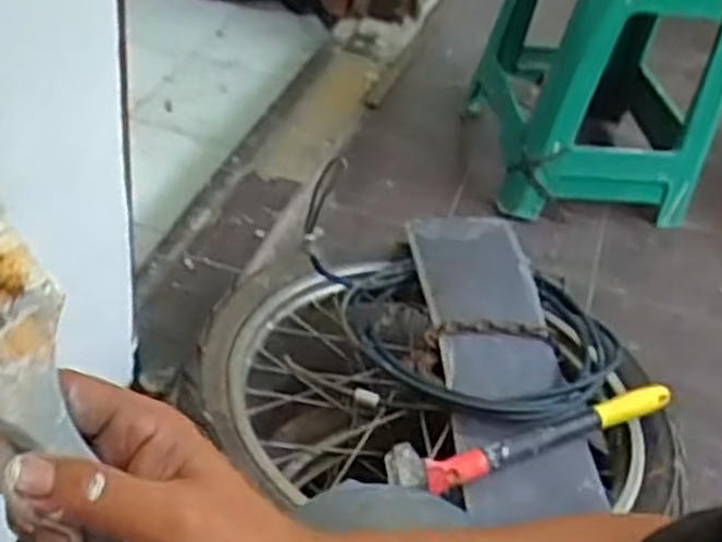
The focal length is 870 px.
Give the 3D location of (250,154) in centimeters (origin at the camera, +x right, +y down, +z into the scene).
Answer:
(-19.7, -20.8, 154.6)

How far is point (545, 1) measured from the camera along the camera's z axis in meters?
1.867

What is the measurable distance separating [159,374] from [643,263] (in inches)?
31.30

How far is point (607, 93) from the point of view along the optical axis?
164.3 centimetres

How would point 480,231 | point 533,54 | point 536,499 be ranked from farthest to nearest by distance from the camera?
point 533,54 → point 480,231 → point 536,499

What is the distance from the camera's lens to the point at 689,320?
1.361 meters

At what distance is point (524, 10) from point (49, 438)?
1733 mm

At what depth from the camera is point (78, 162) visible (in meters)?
0.790

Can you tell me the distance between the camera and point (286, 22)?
2111 millimetres

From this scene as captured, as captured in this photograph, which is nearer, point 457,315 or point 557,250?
point 457,315

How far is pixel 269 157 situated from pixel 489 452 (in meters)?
0.795

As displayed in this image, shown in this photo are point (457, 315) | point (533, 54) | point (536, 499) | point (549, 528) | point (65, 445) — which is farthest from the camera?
point (533, 54)

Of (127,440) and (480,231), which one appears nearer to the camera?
(127,440)

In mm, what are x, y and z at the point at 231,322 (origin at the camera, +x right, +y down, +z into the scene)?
(-147, 59, 983)

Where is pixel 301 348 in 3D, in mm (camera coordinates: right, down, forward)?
(-69, 90, 1013)

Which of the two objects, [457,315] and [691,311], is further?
[691,311]

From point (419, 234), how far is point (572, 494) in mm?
391

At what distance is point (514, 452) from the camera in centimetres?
86.1

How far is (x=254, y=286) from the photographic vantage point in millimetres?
1035

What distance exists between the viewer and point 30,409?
30.1 centimetres

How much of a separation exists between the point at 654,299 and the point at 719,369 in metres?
0.143

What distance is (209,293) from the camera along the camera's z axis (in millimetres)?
1252

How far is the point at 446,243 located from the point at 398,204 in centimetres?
35.6
